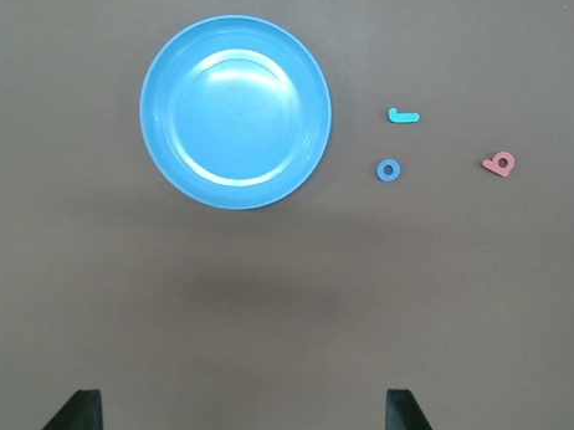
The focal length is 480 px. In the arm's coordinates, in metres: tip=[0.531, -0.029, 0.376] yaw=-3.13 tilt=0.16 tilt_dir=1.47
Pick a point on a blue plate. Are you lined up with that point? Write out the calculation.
Blue plate: pixel (235, 100)
Where the gripper would land: (272, 190)
Error right in the image ≈ -0.038 m
Error up in the image ≈ 0.095 m
Image right, in the arm's axes = (cos(yaw), sin(yaw)) = (cos(-3.13), sin(-3.13)) = (-1.000, -0.012)
Image up, in the arm's axes = (-sin(yaw), cos(yaw)) = (0.012, -1.000)
Move = error right * image right + error up * image up = -0.038 * (-1.000, -0.012) + 0.095 * (0.012, -1.000) = (0.039, -0.095) m
New position = tip + move = (0.531, -0.029) + (0.039, -0.095) = (0.570, -0.124) m
Length of the move = sqrt(0.039^2 + (-0.095)^2) = 0.103 m
Lined up (within 0.02 m)? 0.103 >= 0.02, so no
